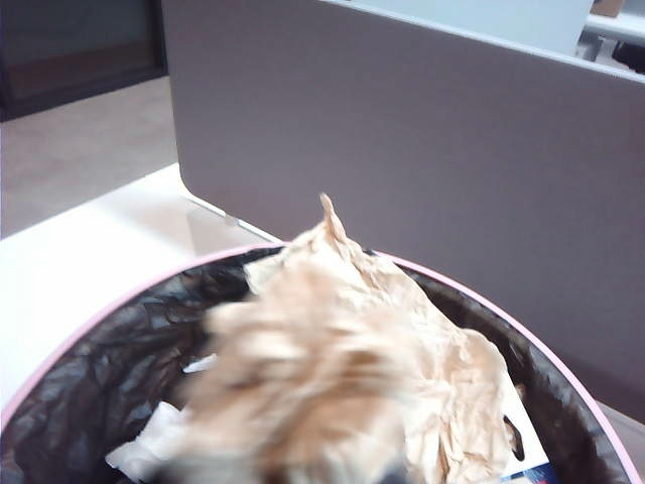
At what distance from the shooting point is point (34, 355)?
0.500 metres

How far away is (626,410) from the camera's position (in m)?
0.472

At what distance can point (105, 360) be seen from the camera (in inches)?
8.16

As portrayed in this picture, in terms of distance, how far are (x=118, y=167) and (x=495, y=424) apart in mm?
2379

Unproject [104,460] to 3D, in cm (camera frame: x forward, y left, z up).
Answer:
(19.9, 9.7, -9.5)

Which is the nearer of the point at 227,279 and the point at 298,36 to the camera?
the point at 227,279

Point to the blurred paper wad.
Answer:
[303,383]

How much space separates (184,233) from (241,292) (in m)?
0.484

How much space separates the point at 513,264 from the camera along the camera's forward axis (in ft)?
1.539

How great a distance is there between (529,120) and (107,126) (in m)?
2.687

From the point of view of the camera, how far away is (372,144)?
0.496 metres

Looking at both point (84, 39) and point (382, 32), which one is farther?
point (84, 39)

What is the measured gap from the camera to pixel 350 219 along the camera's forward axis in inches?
22.28

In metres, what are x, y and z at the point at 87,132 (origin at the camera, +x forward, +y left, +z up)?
(2.516, 1.316, 0.589)

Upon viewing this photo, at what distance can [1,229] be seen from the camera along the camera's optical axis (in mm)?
1791

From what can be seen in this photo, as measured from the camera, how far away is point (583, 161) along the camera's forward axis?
1.273 ft

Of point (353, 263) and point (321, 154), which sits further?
point (321, 154)

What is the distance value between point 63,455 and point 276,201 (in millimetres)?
548
